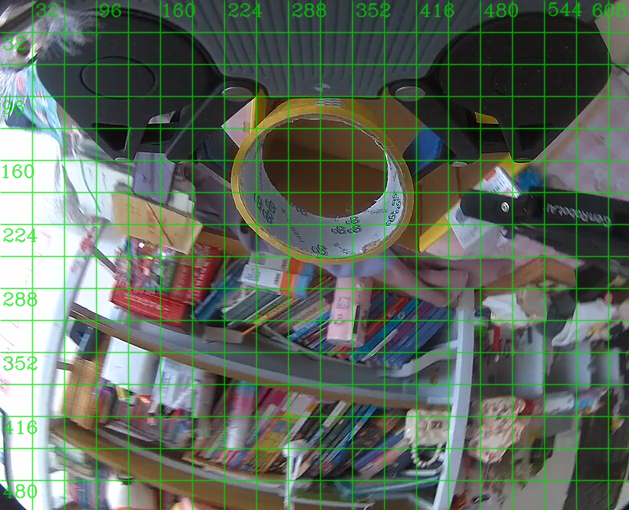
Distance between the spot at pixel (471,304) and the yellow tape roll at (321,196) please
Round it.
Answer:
It comes to 54 cm.
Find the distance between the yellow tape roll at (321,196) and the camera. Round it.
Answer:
I'd say 37 cm.
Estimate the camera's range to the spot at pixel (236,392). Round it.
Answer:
I'd estimate 55 cm.
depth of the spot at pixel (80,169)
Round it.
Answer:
It's about 39 cm away.
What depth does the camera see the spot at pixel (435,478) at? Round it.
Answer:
Approximately 49 cm.
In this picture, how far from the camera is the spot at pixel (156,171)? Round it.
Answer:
Maybe 40 cm.
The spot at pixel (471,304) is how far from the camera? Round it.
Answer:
It's about 68 cm away.
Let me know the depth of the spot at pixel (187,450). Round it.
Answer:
49 cm from the camera.
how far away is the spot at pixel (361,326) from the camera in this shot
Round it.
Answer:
I'd say 61 cm.
